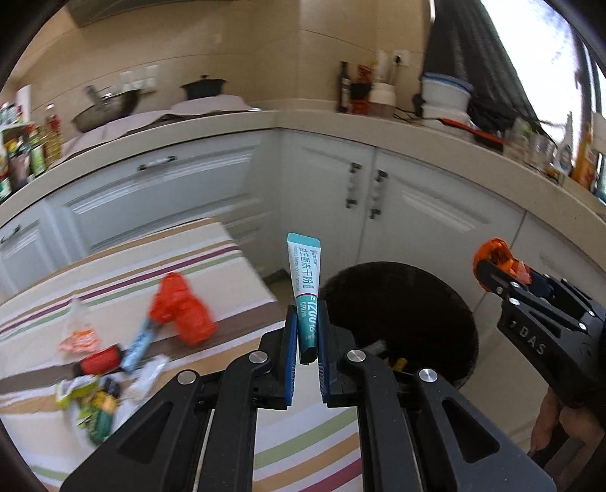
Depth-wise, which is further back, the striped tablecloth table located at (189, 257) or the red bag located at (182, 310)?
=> the striped tablecloth table
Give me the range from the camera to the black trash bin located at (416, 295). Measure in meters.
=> around 0.414 meters
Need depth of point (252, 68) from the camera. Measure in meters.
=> around 0.891 meters
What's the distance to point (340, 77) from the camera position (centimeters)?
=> around 74.5 centimeters
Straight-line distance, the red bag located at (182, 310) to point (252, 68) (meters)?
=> around 1.248 meters
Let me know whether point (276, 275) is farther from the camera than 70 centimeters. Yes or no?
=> yes
